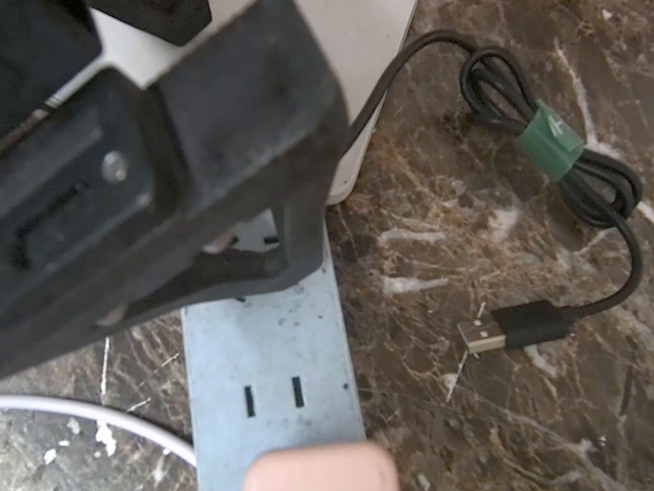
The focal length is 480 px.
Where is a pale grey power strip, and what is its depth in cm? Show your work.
Position in the image: (266, 347)
Edges: (191, 420), (359, 403)
Size in pixels = √((359 - 191)² + (420 - 403)²) = 169 px
Physical size ≈ 4.2 cm
Distance from the camera = focal length × physical size / size in pixels = 480 × 4.2 / 169 = 11.9 cm
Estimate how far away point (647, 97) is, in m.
0.189
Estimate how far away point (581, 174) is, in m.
0.176
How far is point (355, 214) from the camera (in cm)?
17.1
